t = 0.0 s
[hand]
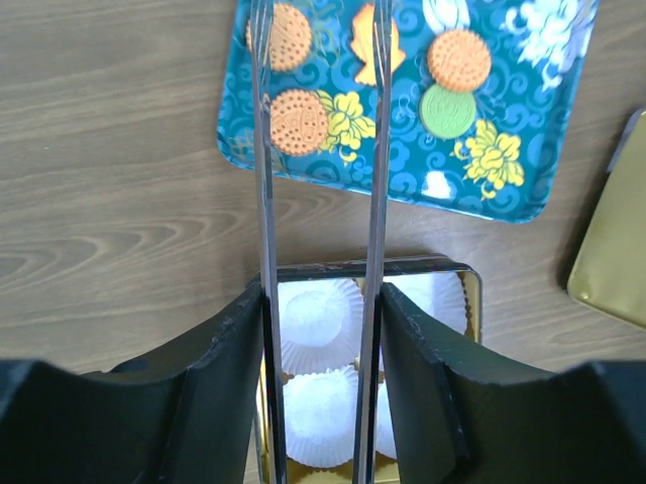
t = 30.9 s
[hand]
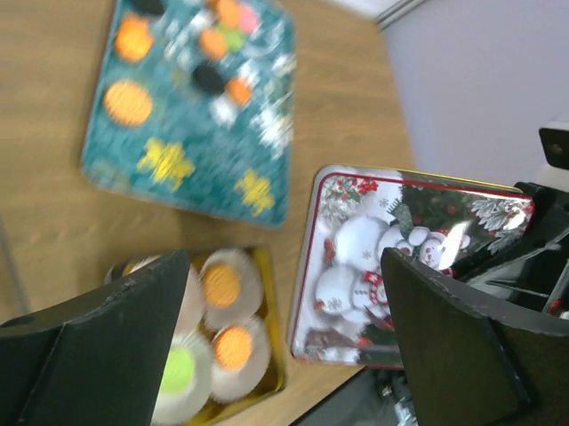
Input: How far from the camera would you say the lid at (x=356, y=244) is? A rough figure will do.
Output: 26 cm.
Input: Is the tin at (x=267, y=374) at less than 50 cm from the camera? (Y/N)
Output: Y.
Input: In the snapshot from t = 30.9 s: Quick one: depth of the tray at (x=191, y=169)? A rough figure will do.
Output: 43 cm.
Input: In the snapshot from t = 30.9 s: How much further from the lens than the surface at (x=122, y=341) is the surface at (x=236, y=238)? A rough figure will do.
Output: 37 cm.
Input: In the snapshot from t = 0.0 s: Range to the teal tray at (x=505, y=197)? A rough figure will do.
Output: 33 cm.
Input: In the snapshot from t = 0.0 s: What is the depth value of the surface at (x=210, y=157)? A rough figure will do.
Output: 31 cm.
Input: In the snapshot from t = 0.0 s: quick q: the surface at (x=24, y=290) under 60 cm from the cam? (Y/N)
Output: Y.
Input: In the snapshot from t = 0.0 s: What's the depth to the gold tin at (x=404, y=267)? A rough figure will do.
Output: 28 cm.
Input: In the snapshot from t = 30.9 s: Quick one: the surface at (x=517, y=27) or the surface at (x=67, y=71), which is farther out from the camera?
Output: The surface at (x=517, y=27).
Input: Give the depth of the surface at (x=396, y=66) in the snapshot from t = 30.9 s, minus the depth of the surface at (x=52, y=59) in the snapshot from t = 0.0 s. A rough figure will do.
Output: 59 cm.
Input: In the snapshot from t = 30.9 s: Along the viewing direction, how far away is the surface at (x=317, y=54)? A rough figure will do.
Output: 66 cm.
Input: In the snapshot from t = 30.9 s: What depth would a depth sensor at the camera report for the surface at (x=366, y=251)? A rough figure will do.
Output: 27 cm.
